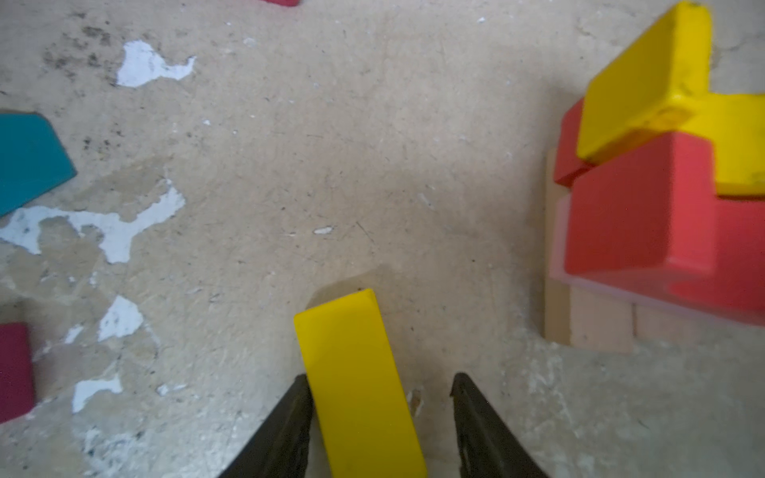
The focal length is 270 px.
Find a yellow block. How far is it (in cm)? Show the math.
Position in the image: (362, 409)
Edge pixels: (316, 407), (399, 382)
Apparent size = √((399 - 316)² + (407 - 382)²) = 87 px
Physical size ≈ 2.7 cm
Depth = focal length · physical size / apparent size = 270 · 2.7 / 87 = 8.4 cm
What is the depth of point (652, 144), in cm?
6.4
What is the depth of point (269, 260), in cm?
10.5
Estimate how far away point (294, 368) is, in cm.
10.0
